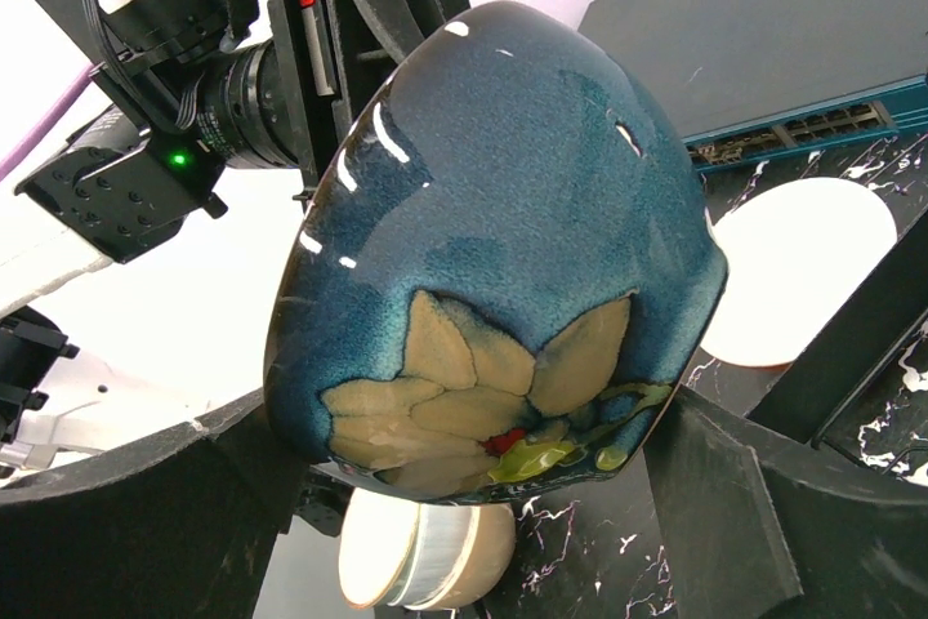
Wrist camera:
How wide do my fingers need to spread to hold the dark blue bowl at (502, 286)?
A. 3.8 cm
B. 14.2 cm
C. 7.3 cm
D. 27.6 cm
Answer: C
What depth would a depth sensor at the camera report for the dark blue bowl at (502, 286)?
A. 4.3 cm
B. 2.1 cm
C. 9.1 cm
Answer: C
